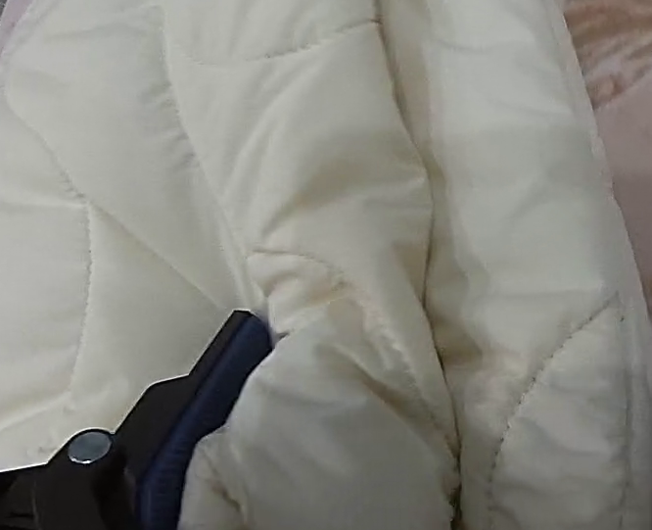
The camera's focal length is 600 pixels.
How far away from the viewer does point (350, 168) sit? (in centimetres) 10.6
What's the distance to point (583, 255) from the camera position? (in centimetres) 9.6
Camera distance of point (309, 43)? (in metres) 0.108
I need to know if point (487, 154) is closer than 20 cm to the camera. yes
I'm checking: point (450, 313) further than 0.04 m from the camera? yes
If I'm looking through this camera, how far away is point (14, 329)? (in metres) 0.137
